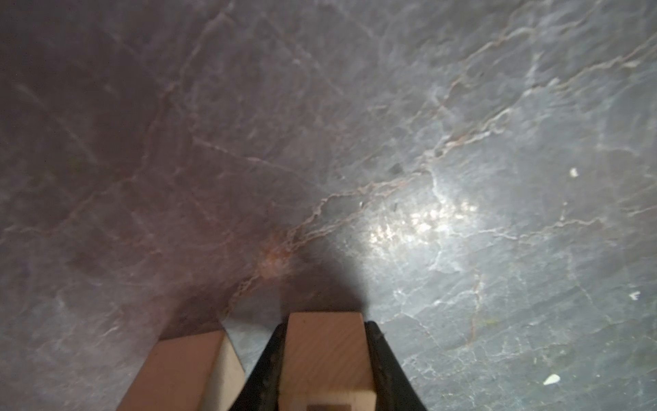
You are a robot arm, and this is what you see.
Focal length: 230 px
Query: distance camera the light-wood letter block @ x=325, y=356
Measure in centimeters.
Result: about 7.9 centimeters
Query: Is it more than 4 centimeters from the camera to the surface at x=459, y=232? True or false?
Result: true
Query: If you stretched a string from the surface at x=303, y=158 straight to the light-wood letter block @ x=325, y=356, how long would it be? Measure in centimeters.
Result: about 6.3 centimeters
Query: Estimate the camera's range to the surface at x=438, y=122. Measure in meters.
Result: about 0.069 meters
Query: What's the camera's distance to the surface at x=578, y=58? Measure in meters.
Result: about 0.065 meters
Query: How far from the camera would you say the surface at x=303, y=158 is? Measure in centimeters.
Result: about 7.1 centimeters
